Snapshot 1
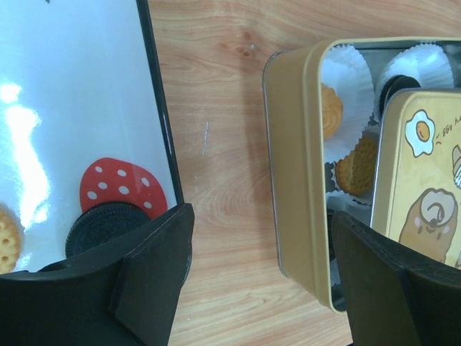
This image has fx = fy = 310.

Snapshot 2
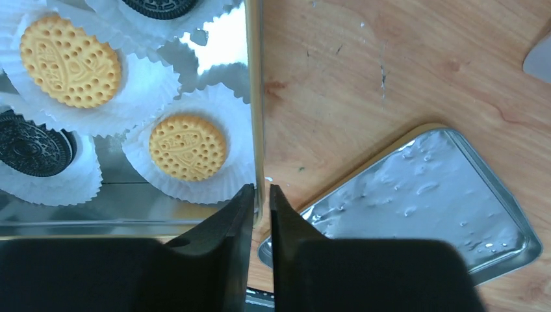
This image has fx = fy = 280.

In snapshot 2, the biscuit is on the left.
